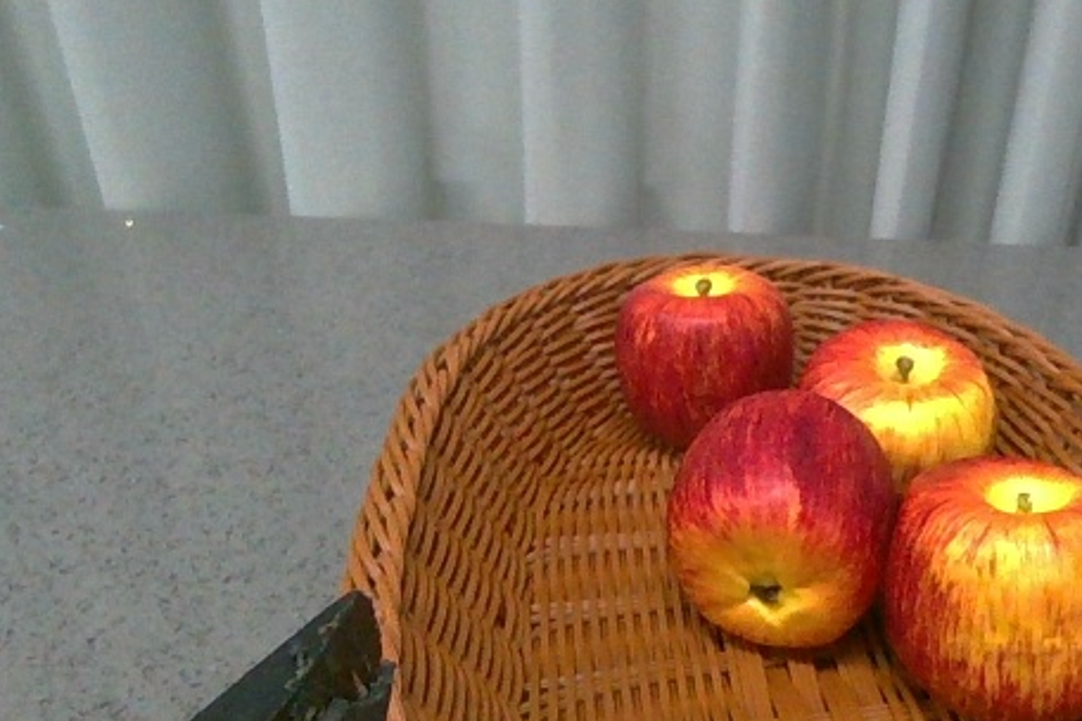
Tell me how wide the apple at [781, 515] is. -> approximately 63 mm
